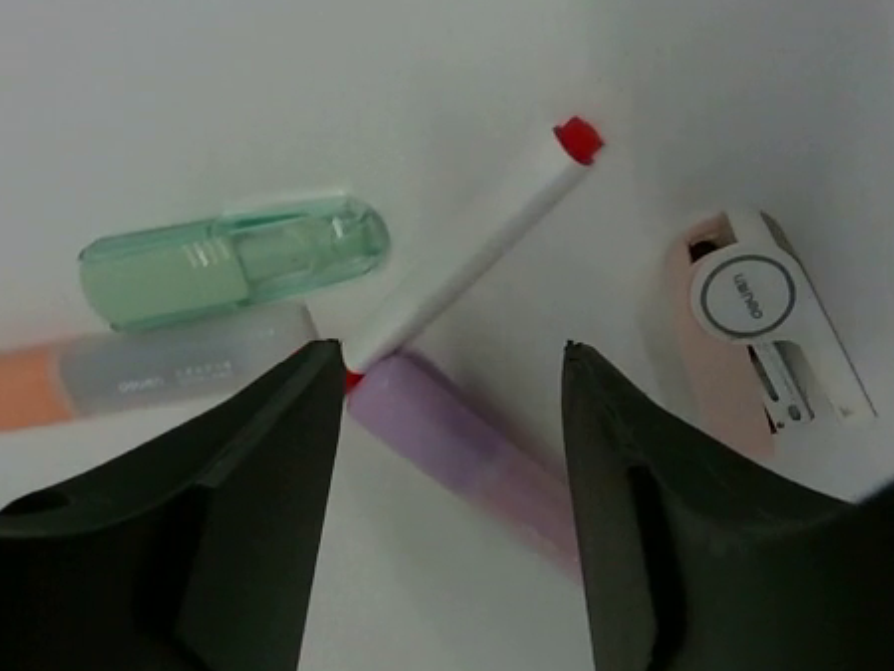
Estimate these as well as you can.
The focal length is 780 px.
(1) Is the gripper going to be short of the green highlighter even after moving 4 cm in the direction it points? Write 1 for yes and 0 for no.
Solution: 1
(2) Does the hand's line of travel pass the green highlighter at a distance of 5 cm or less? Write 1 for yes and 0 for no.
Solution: 0
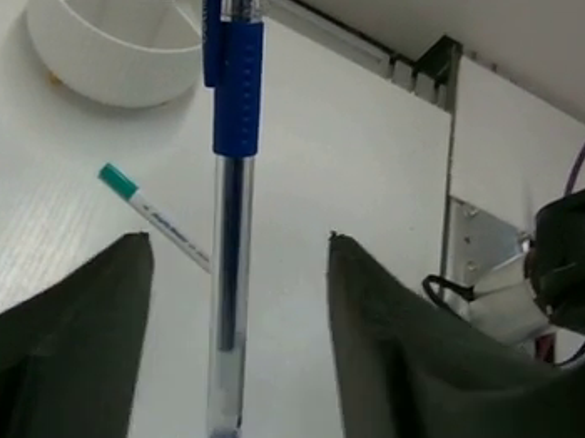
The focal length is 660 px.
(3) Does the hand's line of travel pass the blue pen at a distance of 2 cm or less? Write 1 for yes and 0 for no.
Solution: 0
